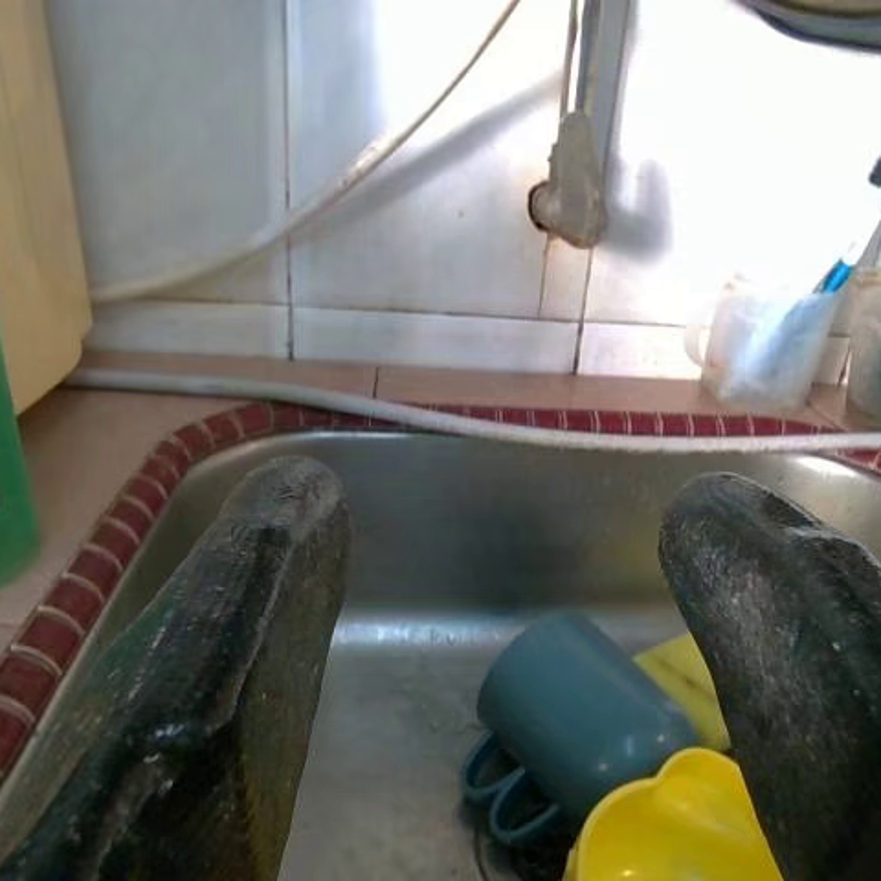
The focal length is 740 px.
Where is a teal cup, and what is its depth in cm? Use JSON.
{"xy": [580, 725], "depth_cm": 35.1}
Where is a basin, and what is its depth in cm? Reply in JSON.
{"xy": [481, 536], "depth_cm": 44.5}
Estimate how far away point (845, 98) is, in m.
0.44
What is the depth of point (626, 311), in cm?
49.0
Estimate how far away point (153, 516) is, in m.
0.32
